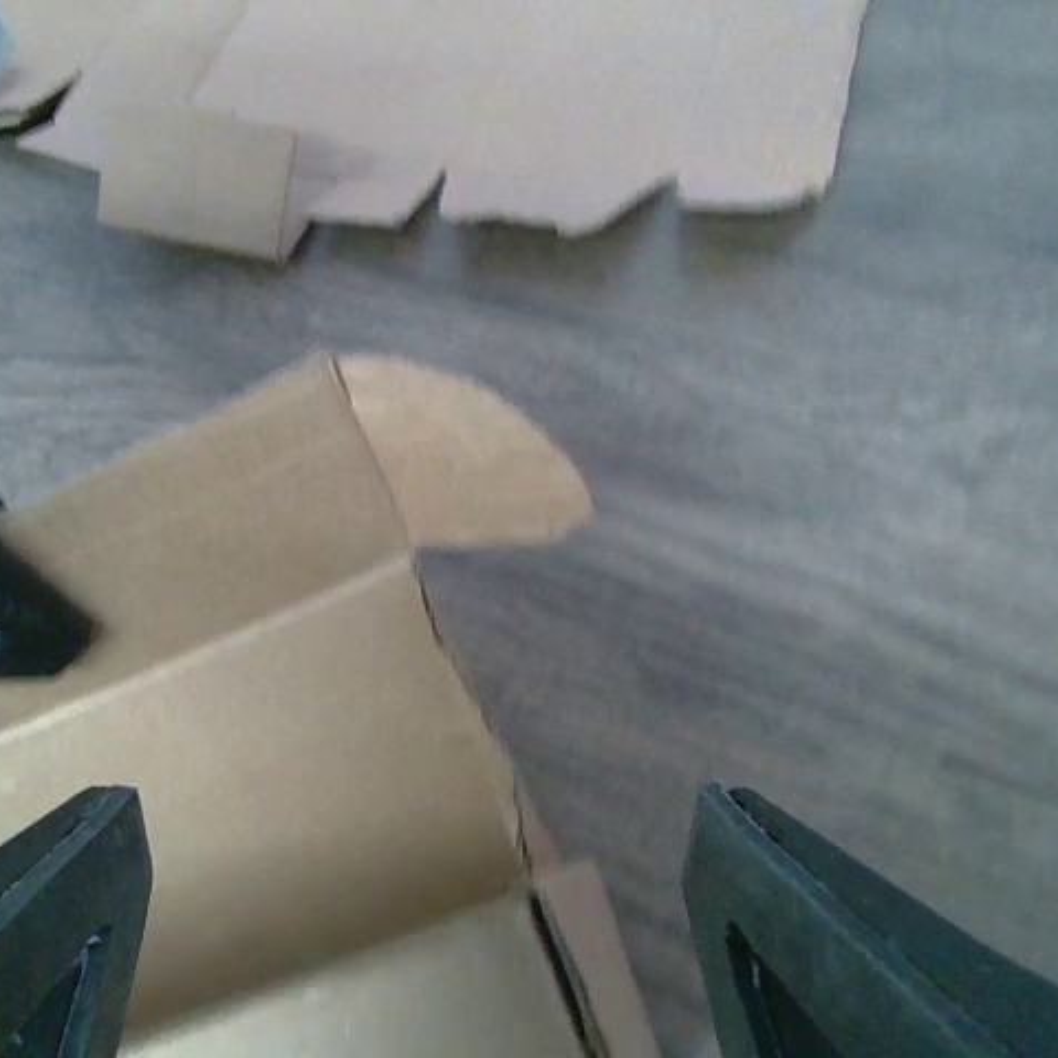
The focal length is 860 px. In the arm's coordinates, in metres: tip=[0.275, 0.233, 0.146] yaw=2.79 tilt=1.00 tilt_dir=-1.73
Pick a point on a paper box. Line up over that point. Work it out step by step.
Paper box: pixel (267, 682)
Going straight down, the gripper lands at: (490, 886)
Gap right in the picture ≈ -0.052 m
Gap up in the picture ≈ 0.047 m
Picture right, in the arm's axes = (cos(yaw), sin(yaw)) = (cos(2.79), sin(2.79)) = (-0.939, 0.344)
Picture up, in the arm's axes = (-sin(yaw), cos(yaw)) = (-0.344, -0.939)
Move = gap right · picture right + gap up · picture up = -0.052 · (-0.939, 0.344) + 0.047 · (-0.344, -0.939) = (0.033, -0.062) m
Target = tip + move = (0.275, 0.233) + (0.033, -0.062) = (0.308, 0.171) m
Length of the move = √(0.033² + (-0.062)²) = 0.070 m
Lined up already (within 0.02 m)? 0.070 ≥ 0.02, so no
